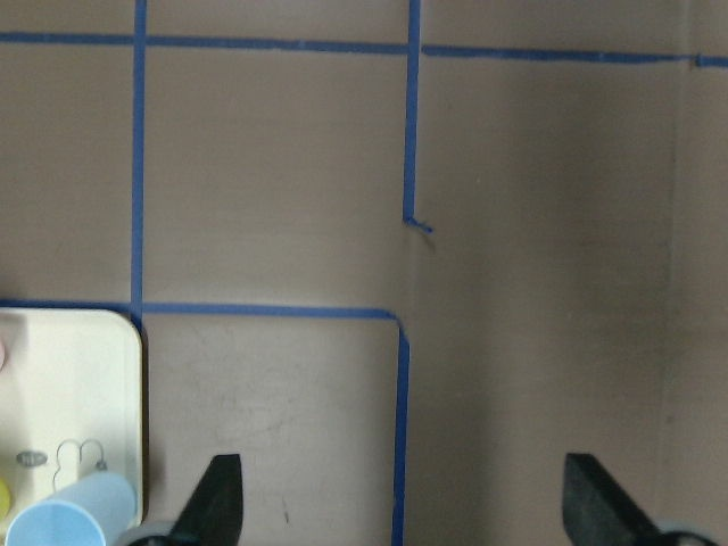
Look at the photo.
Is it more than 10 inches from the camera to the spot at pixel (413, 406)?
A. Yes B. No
A

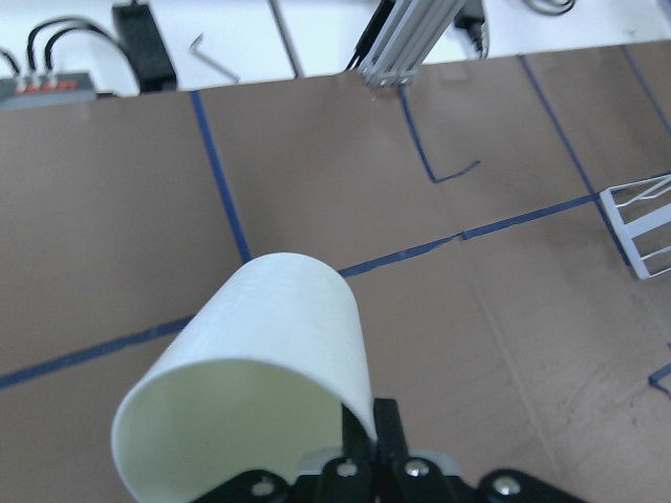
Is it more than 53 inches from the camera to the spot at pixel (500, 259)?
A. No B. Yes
A

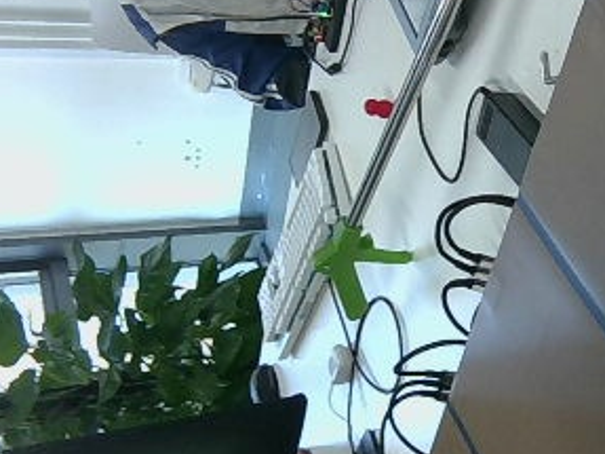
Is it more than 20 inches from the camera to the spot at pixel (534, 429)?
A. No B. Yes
B

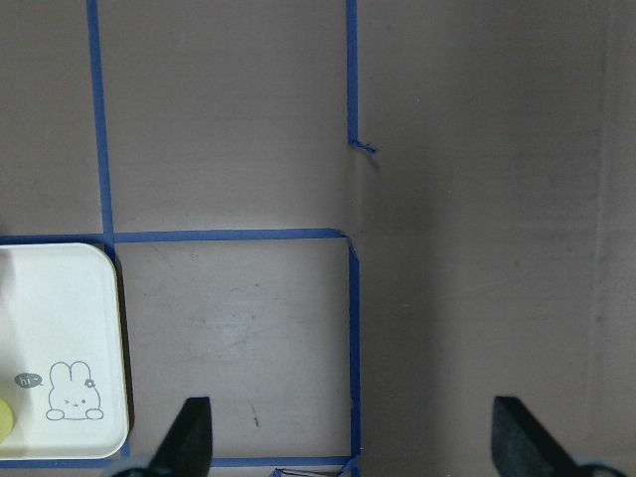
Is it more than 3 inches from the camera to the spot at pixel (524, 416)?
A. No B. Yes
B

